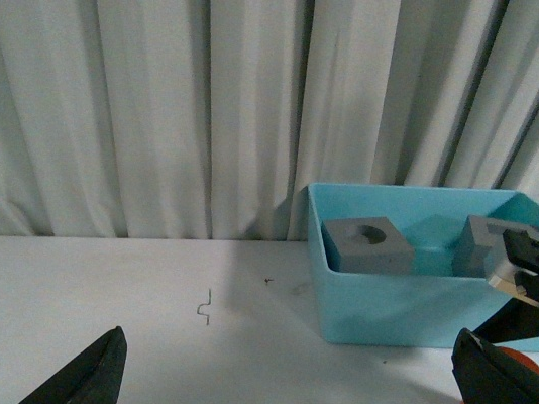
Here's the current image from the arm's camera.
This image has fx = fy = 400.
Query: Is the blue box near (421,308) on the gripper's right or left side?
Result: right
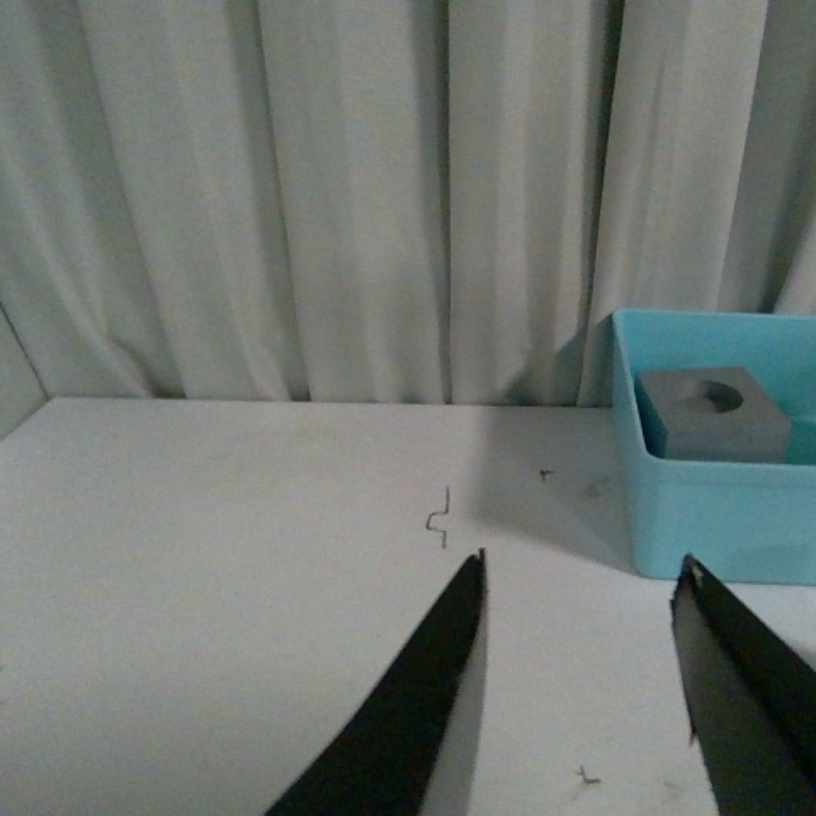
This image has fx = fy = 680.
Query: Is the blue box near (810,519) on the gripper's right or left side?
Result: right
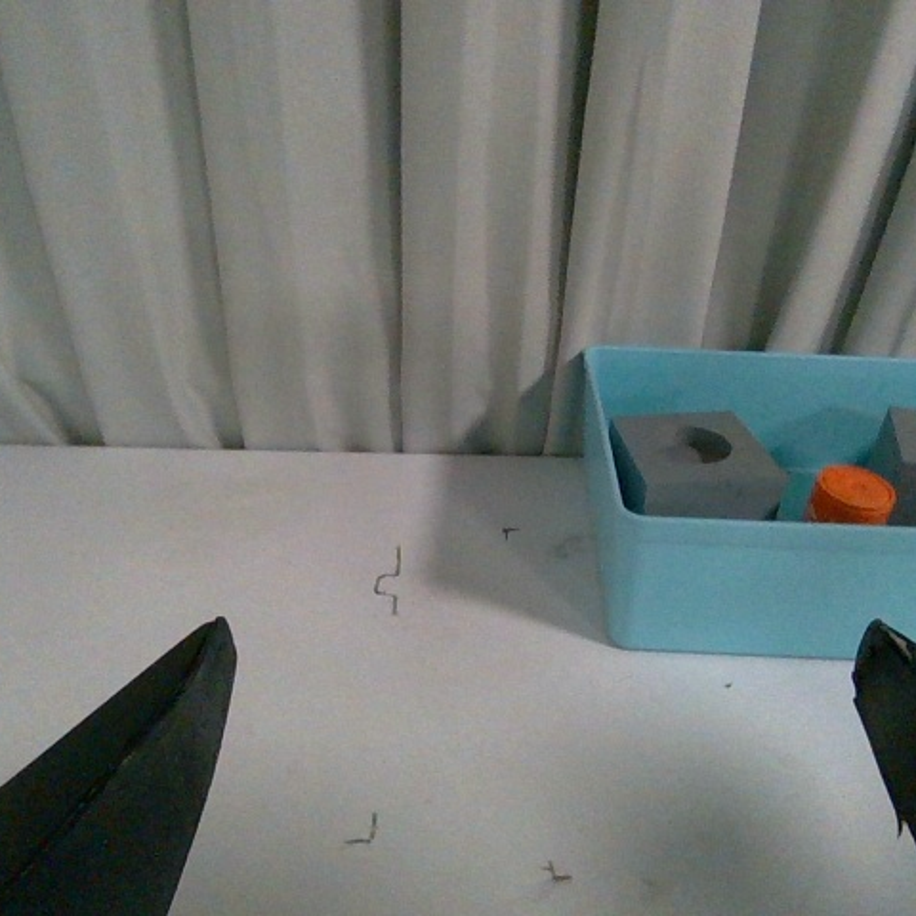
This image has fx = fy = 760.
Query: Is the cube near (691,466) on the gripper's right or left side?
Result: right
